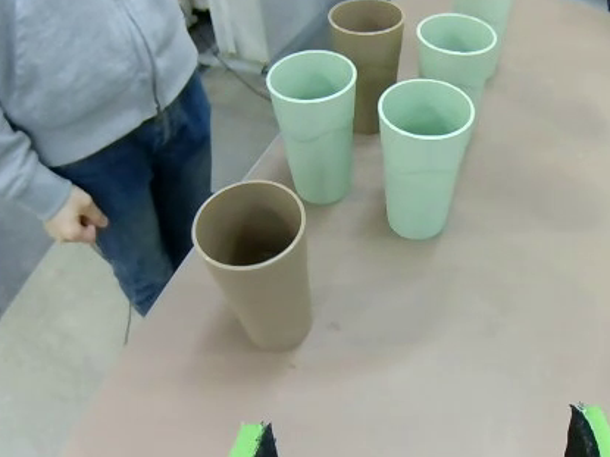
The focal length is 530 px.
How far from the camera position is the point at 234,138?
213.6 centimetres

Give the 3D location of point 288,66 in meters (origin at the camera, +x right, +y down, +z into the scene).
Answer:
(-0.019, -0.169, 0.543)

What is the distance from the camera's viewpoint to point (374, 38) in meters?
0.566

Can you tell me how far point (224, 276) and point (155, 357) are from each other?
0.602ft

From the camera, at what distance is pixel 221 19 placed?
236.4cm

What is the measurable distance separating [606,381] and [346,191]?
358 mm

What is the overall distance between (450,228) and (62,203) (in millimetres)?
519

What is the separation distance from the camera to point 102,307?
66.81 inches

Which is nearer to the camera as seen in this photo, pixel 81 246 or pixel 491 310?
pixel 491 310

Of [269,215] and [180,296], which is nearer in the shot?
[269,215]

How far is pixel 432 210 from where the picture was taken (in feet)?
1.759

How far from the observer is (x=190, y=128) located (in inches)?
37.10

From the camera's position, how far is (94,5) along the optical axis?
2.021 feet

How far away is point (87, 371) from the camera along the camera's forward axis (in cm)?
155.4

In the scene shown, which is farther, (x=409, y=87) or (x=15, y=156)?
(x=15, y=156)

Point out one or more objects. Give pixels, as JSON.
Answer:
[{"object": "tan cup", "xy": [252, 262]}]

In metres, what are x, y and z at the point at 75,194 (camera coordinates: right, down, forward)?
(-0.328, -0.052, 0.715)

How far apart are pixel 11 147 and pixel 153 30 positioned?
0.833 ft
